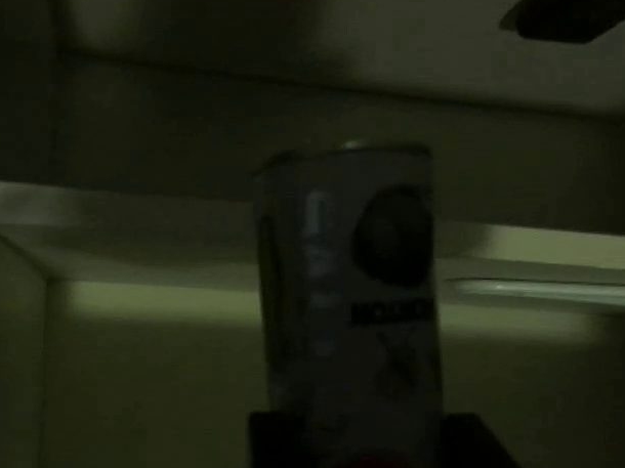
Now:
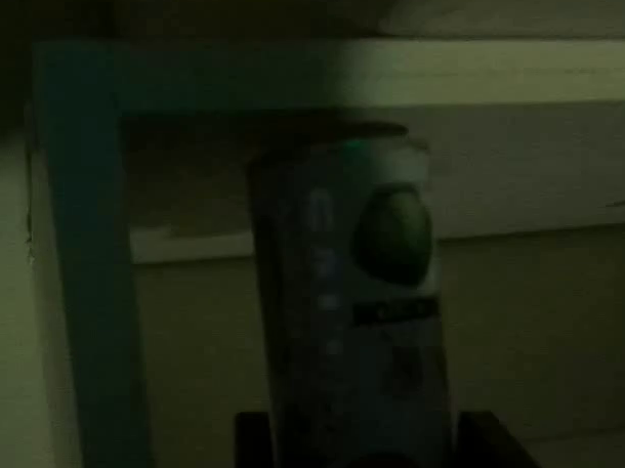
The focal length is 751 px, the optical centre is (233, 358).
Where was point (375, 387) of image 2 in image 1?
moved
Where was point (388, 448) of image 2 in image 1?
moved
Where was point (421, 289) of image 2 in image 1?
moved
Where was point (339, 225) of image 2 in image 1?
moved
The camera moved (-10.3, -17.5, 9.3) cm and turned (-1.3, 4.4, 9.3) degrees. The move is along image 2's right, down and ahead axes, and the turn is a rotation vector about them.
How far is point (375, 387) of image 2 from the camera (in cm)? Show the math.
Match in image 1: it moved, so can't triangulate
Estimated depth ≈ 15.1 cm
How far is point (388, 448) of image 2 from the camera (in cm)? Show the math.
Match in image 1: it moved, so can't triangulate
Estimated depth ≈ 15.1 cm
